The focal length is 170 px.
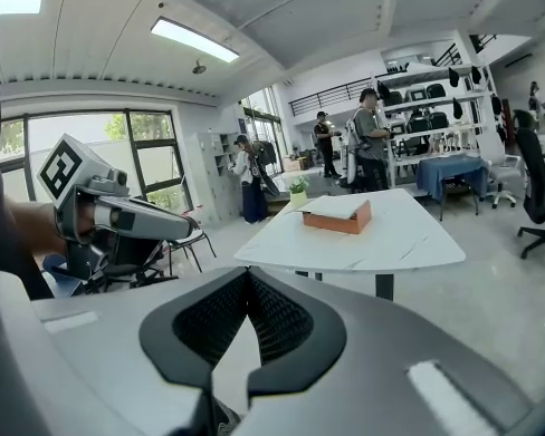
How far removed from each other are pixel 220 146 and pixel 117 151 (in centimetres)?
191.2

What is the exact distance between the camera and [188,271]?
1.890 metres

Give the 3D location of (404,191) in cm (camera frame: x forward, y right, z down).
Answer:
(81.8, 73.4, -11.8)

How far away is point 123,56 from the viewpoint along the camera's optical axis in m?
1.015

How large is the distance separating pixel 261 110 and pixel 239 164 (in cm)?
315.3

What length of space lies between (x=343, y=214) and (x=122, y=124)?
342.2 centimetres

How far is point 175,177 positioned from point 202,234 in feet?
6.145

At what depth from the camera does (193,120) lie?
2900 mm

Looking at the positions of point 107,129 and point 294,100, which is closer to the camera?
point 107,129

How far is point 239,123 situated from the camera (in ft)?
13.674

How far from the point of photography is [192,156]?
2768 millimetres

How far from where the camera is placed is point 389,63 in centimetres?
484.8

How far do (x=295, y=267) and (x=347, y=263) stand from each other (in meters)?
0.147

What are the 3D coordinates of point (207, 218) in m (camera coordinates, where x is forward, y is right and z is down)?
(3.117, -1.250, 0.025)

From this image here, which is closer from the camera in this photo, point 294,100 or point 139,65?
point 139,65

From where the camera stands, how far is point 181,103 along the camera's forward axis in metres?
2.594

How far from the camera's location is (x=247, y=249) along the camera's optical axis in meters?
0.653

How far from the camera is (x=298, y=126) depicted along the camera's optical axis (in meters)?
5.513

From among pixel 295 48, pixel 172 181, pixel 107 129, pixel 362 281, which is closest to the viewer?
pixel 362 281

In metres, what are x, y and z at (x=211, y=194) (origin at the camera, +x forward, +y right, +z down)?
(2.912, -1.101, -0.407)

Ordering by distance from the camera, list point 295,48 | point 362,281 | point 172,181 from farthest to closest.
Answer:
point 172,181
point 295,48
point 362,281

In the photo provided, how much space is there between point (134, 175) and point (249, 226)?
219.8cm

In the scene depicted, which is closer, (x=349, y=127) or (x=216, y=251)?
(x=349, y=127)
